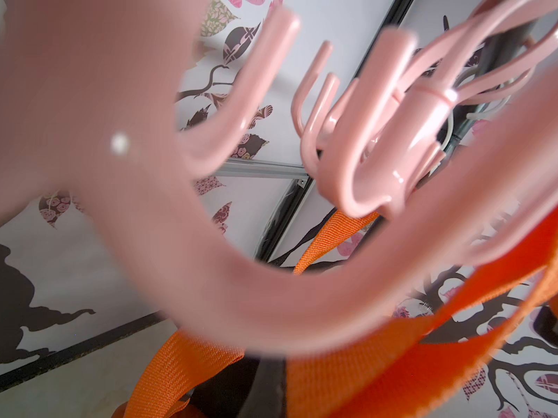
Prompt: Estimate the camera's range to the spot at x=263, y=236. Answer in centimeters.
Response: about 86.5 centimeters

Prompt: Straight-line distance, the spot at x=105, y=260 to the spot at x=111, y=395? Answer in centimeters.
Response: about 24.2 centimeters

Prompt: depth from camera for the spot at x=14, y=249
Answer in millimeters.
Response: about 355 millimeters

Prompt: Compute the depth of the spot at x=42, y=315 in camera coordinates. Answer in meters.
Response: about 0.445 meters

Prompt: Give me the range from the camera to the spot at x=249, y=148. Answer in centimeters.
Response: about 54.1 centimeters

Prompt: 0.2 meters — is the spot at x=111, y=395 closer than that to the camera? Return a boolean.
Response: false

